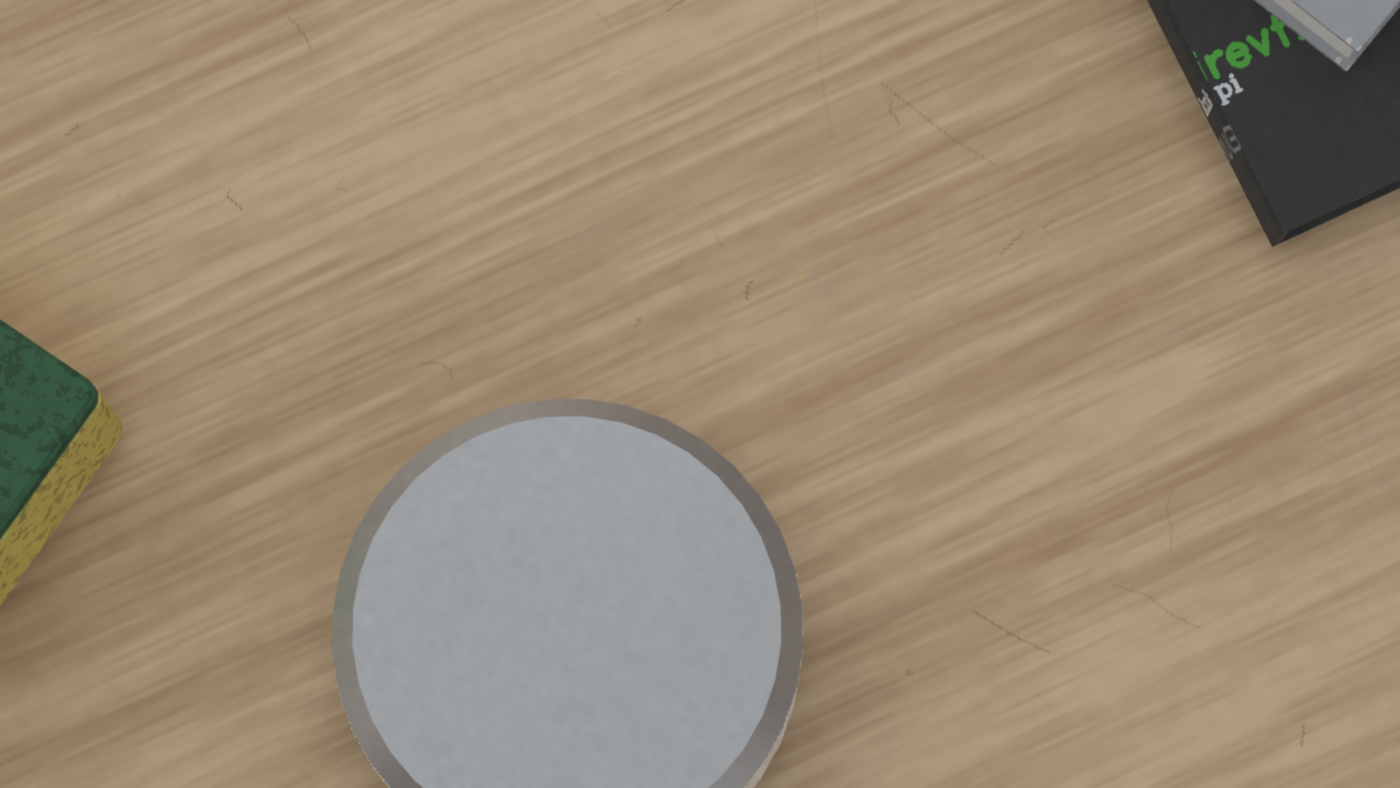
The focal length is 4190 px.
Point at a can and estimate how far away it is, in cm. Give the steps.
Position in the image: (568, 609)
Edge pixels: (336, 593), (799, 593)
Apparent size = 799 − 336 = 463 px
Real size ≈ 8.3 cm
Depth = focal length × real size / apparent size = 4190 × 8.3 / 463 = 75.1 cm
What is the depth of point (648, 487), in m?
0.755
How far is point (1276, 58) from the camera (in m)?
0.795
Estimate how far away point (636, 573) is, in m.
0.752
